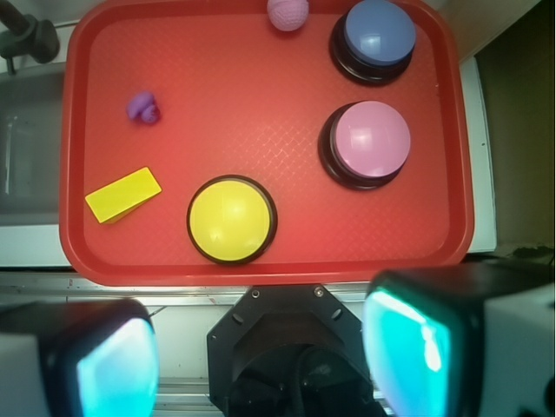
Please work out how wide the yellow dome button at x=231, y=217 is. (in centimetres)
8.0 centimetres.
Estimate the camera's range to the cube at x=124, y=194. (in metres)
0.273 metres.
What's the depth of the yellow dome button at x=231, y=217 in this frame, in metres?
0.251 metres.
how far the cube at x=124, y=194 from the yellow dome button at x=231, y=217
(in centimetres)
11.0 centimetres.
